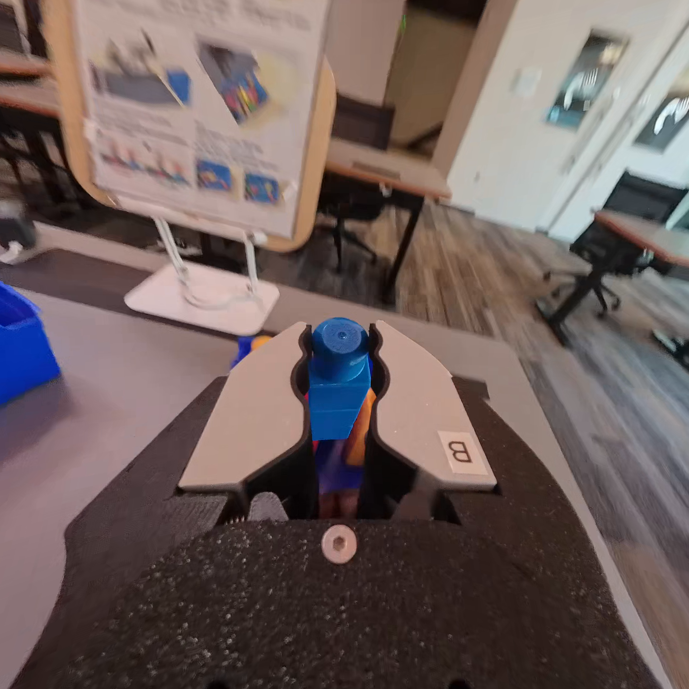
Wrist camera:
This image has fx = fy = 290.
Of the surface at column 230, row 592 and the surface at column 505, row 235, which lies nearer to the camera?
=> the surface at column 230, row 592
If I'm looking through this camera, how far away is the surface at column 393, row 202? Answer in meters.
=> 1.51 m
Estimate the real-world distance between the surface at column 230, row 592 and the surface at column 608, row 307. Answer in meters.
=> 3.64 m
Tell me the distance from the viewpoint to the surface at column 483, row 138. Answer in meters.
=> 3.64 m
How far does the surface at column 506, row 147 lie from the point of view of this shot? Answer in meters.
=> 3.68 m
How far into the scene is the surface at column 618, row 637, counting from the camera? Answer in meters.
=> 0.04 m
